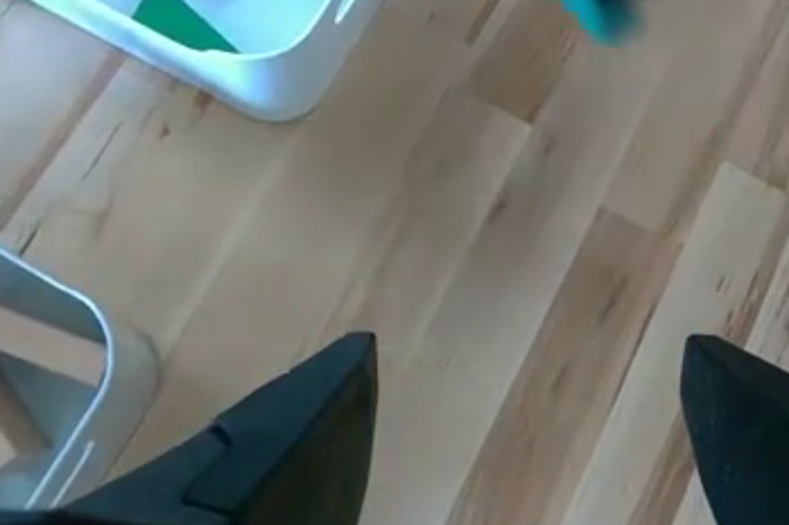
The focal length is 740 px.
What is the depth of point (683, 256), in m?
0.338
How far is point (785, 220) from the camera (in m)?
0.348
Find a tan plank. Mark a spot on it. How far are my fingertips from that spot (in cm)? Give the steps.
Where the fingertips would meet: at (543, 373), depth ≈ 11.0 cm
Tan plank: at (532, 455), depth ≈ 31.2 cm
Forward = object depth − fingertip depth = 31.2 − 11.0 = 20.2 cm
Right of the fingertips ≈ 1.4 cm
Down from the fingertips ≈ 7.1 cm
Total distance = √(forward² + right² + down²) = √(20.2² + 1.4² + 7.1²) = 21.5 cm
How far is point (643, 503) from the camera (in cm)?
31.3
